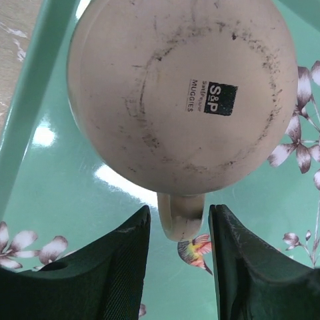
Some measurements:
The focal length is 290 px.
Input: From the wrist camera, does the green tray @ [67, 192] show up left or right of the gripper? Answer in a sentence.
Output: To line up with the green tray @ [67, 192], the gripper must shift left.
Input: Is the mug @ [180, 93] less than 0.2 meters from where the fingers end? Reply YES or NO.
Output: YES
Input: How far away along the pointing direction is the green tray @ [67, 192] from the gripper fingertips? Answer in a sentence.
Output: The fingertips would come level with the green tray @ [67, 192] after a forward move of 30 millimeters.
